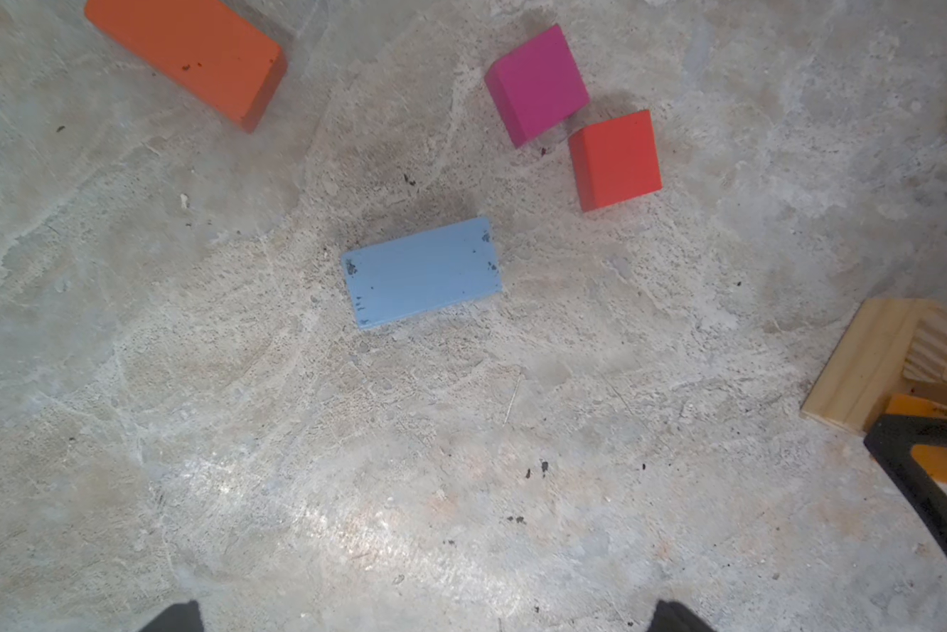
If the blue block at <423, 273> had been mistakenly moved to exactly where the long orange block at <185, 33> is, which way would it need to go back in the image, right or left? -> right
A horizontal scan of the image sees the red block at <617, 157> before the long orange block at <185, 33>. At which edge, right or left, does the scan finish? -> left
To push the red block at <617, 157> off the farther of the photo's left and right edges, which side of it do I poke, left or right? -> right
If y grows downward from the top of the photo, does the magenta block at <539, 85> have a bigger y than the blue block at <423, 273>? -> no
